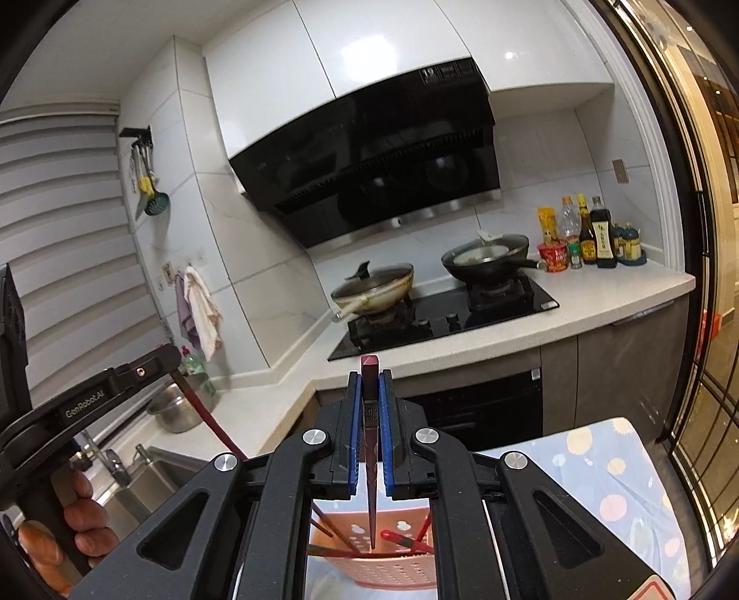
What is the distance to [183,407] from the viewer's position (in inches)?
28.88

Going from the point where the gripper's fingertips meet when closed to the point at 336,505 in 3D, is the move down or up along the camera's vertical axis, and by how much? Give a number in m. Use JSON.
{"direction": "down", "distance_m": 0.317}

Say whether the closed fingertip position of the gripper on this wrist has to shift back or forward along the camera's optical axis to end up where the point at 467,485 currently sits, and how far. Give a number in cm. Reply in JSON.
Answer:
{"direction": "back", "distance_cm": 7.4}

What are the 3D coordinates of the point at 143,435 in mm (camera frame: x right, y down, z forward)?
(-815, 448, 705)

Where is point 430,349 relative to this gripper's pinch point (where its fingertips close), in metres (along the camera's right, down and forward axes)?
(0.163, 0.072, 0.653)

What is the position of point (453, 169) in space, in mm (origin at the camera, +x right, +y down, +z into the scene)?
(305, -526, 948)

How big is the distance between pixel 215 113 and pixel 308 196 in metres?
0.554

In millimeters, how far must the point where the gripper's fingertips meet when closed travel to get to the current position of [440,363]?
641

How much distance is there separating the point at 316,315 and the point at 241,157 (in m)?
0.748

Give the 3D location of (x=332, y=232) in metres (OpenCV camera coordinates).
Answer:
(-0.170, -0.337, 1.205)

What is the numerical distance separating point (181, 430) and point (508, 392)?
1.036 metres

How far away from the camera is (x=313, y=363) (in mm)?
967

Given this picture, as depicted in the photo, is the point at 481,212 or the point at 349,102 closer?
the point at 349,102

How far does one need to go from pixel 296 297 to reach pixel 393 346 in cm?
49.9

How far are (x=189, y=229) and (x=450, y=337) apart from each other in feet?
2.958

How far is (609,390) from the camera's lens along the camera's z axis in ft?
2.135

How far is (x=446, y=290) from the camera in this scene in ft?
4.049

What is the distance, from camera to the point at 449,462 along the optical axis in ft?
0.212

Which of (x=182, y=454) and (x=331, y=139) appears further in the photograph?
(x=331, y=139)

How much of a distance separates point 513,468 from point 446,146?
101.3cm

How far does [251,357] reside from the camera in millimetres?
897

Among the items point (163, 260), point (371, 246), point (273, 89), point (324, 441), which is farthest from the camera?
point (371, 246)

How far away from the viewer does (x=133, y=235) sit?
2.826 feet

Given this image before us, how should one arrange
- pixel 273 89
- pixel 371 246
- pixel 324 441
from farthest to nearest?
1. pixel 371 246
2. pixel 273 89
3. pixel 324 441

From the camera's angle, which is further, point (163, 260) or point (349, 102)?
point (163, 260)

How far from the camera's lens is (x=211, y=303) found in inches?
33.30

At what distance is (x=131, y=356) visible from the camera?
0.785m
